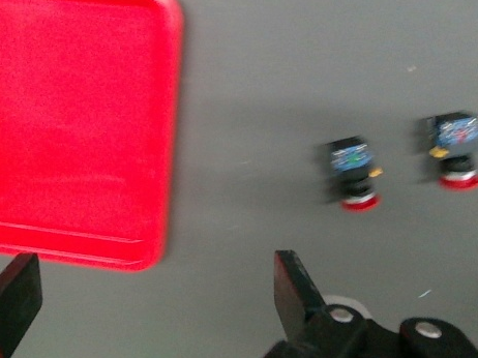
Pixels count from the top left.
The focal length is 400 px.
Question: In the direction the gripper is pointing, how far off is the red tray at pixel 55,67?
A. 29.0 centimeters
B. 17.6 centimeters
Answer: A. 29.0 centimeters

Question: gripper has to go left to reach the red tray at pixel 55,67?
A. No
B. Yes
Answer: B. Yes

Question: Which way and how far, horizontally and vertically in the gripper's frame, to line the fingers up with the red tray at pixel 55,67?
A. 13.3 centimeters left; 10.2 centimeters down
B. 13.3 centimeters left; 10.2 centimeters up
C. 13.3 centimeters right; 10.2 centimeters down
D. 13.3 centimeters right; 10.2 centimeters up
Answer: B. 13.3 centimeters left; 10.2 centimeters up

